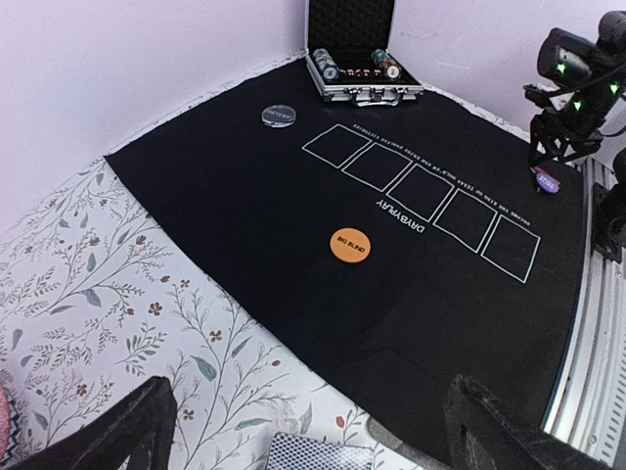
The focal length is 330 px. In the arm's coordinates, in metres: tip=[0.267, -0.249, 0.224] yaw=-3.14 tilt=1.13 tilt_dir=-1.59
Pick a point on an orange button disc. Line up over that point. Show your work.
Orange button disc: pixel (350, 245)
Going straight down, the gripper lands at: (302, 437)
Gap right in the image ≈ 0.054 m
Gap up in the image ≈ 0.217 m
Image right, in the arm's axes = (cos(yaw), sin(yaw)) = (cos(-3.14), sin(-3.14)) = (-1.000, -0.002)
Image up, in the arm's axes = (-sin(yaw), cos(yaw)) = (0.002, -1.000)
Move = gap right × image right + gap up × image up = 0.054 × (-1.000, -0.002) + 0.217 × (0.002, -1.000) = (-0.054, -0.217) m
Goal = tip + move = (0.267, -0.249) + (-0.054, -0.217) = (0.213, -0.466) m
Distance to move = √((-0.054)² + (-0.217)²) = 0.224 m
Already lined up (within 0.02 m)? 0.224 ≥ 0.02, so no
